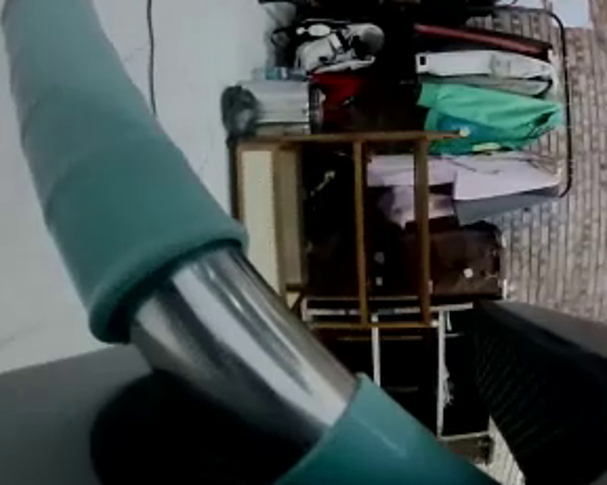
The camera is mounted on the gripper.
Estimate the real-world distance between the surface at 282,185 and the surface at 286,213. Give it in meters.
0.117 m
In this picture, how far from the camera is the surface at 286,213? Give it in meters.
1.322 m
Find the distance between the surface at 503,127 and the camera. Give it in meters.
1.122 m
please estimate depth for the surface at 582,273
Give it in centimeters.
156.5 cm
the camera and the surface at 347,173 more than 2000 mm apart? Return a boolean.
false
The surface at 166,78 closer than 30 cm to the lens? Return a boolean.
false
